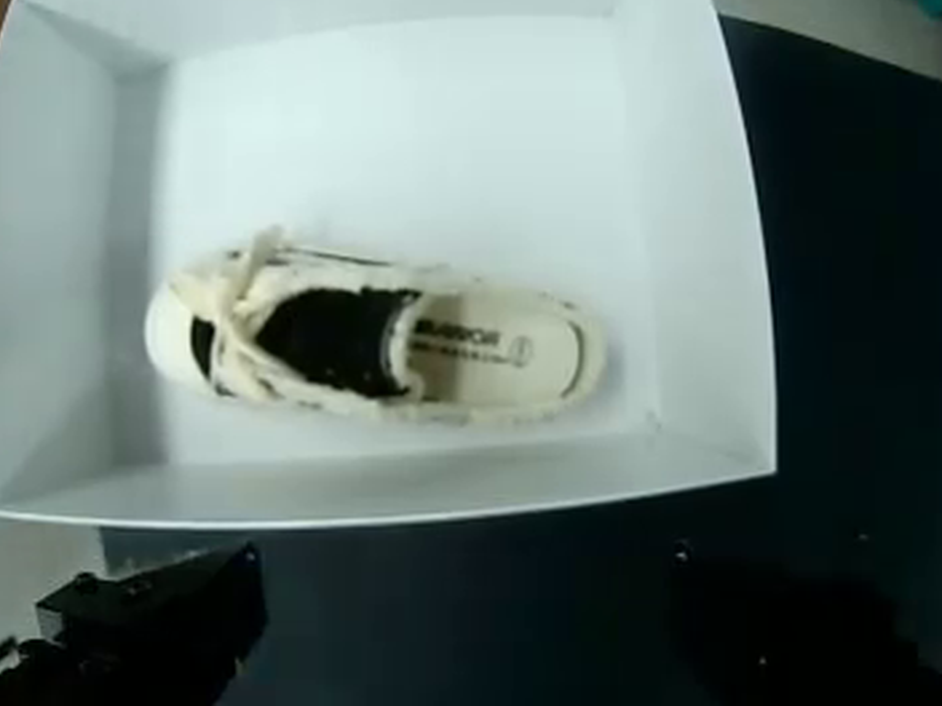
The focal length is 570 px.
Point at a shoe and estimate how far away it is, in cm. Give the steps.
Position in the image: (276, 322)
Endpoints: (358, 415), (392, 266)
Size in the image = √((392 - 358)² + (415 - 266)²) = 153 px
Actual size ≈ 7.1 cm
Distance = focal length × actual size / size in the image = 570 × 7.1 / 153 = 26.5 cm
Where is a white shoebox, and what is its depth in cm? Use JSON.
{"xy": [461, 73], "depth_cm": 34.0}
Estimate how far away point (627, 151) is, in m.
0.34
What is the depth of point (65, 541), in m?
1.05
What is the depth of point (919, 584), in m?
0.35
